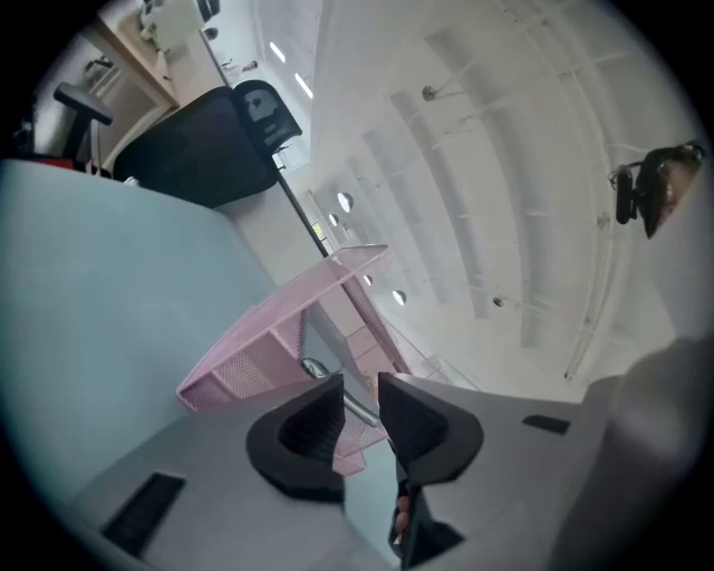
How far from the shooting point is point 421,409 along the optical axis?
0.222 ft

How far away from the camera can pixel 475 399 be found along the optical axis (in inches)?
2.39

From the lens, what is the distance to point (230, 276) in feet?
1.202

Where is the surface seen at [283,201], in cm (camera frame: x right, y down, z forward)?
(-29.1, -33.7, 57.3)

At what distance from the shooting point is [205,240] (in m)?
0.320

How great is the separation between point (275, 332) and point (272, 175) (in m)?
0.579

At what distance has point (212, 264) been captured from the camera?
312 millimetres

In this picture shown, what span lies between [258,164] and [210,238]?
0.287 m

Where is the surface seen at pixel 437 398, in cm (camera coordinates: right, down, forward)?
(3.7, 5.3, 6.8)

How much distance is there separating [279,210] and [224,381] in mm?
629

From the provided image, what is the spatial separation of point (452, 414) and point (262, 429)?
7.6cm

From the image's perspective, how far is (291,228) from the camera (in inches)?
23.94

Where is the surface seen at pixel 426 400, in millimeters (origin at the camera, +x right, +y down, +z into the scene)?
(32, 53, 68)

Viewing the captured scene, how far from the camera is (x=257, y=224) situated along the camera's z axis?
22.43 inches

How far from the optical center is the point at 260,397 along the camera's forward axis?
72 millimetres

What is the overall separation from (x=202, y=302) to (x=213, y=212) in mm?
363

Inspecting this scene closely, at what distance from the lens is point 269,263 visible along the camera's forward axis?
620mm
